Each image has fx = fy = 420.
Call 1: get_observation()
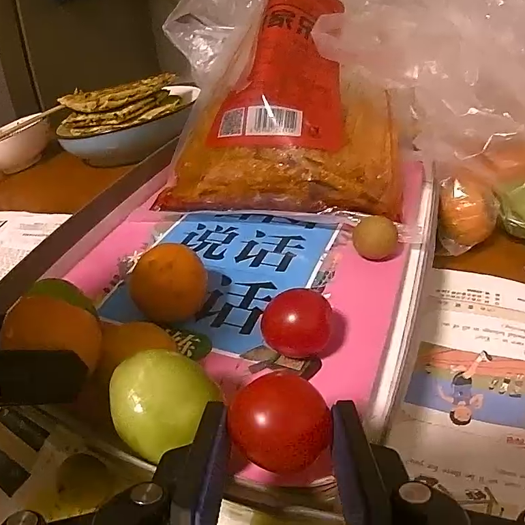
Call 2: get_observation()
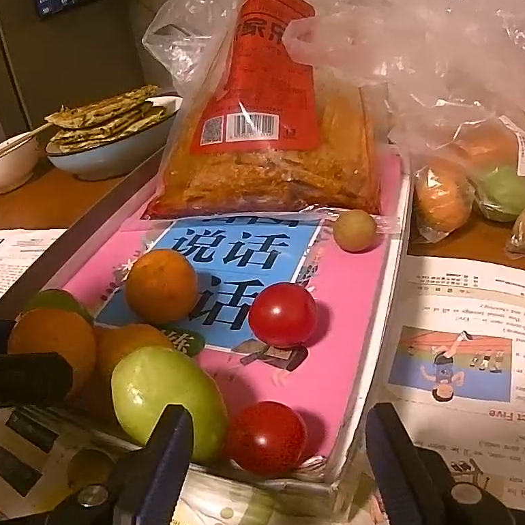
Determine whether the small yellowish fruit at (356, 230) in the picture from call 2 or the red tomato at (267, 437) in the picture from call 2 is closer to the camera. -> red tomato
